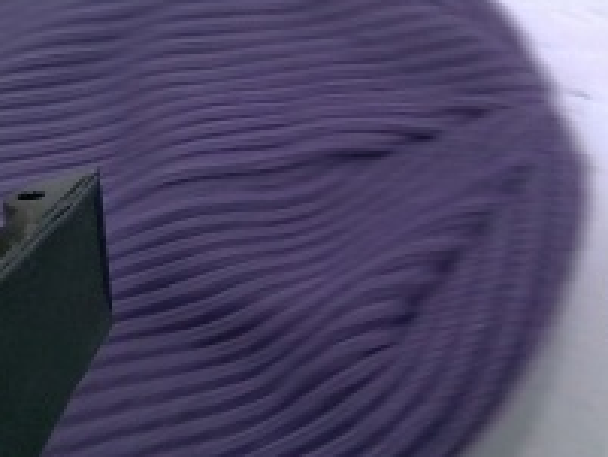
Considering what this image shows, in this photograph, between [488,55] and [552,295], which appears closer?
[552,295]

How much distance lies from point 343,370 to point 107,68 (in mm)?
121

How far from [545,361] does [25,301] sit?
0.128 m

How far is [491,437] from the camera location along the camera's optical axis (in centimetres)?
16.1

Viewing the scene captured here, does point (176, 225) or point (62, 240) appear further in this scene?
point (176, 225)

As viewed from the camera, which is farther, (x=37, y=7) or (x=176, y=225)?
(x=37, y=7)

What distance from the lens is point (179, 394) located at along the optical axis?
16.5 centimetres

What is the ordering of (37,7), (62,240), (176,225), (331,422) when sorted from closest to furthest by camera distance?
(62,240) → (331,422) → (176,225) → (37,7)

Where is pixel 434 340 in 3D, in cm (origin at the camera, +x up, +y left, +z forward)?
(-2.6, -3.1, 15.7)

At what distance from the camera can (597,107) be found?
182 millimetres

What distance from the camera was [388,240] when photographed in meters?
0.168

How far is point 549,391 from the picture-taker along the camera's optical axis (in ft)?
0.528

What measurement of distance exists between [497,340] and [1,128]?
0.162m

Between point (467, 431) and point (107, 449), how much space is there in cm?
8.5

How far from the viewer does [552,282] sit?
15.8 centimetres

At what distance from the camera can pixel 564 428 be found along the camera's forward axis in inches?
6.22

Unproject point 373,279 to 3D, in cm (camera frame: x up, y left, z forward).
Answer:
(-1.2, -1.7, 16.3)

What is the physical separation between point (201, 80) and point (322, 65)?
0.037 m

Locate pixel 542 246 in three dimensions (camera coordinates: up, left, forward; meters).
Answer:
(-0.004, -0.058, 0.162)

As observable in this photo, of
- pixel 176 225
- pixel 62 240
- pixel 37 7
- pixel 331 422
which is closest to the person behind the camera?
pixel 62 240

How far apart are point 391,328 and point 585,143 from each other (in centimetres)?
7.6

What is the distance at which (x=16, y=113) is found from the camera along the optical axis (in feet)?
0.681

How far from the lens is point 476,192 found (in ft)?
0.556
